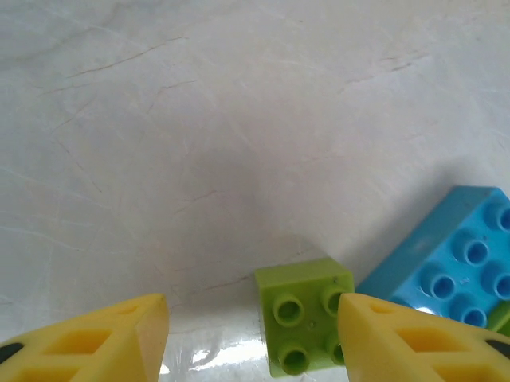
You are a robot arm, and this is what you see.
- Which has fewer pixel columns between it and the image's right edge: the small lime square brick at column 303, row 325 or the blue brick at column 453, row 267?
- The blue brick
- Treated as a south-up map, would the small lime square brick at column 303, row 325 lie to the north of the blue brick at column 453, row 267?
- Yes
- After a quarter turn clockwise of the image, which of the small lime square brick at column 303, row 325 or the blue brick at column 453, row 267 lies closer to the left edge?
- The small lime square brick
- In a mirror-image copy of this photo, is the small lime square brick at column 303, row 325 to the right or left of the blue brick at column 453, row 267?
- Right
